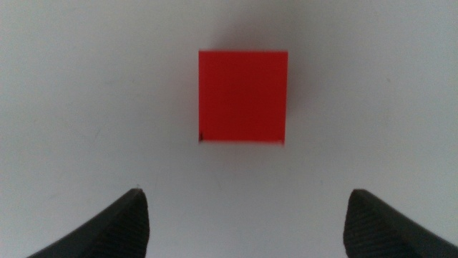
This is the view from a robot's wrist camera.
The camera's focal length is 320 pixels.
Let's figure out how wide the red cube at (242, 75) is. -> It's about 1.9 inches across.
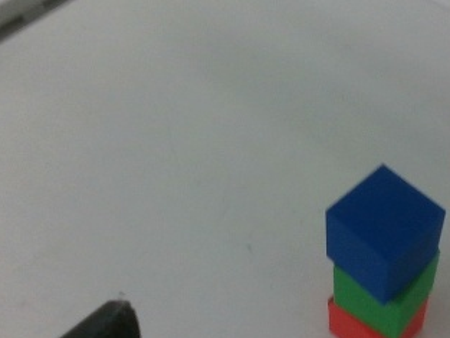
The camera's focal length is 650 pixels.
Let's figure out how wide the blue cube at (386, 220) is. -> It's about 2.6 inches across.
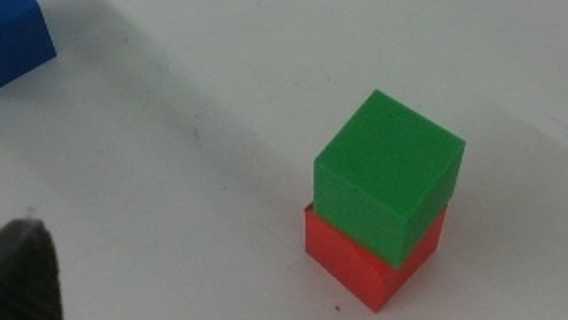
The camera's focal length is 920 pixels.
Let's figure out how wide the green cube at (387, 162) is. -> It's about 2.3 inches across.
